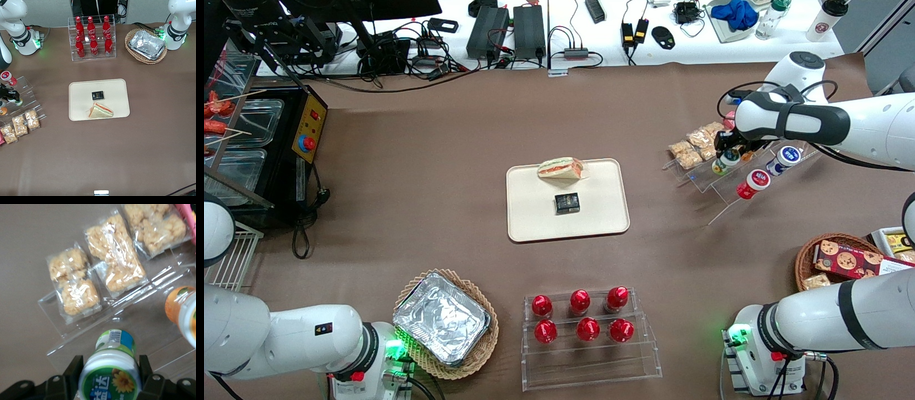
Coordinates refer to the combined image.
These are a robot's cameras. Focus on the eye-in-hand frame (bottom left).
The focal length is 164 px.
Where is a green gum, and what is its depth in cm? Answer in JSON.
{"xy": [108, 381], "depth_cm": 13.0}
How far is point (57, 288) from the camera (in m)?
0.266
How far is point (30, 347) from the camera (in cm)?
32.8
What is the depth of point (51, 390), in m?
0.092
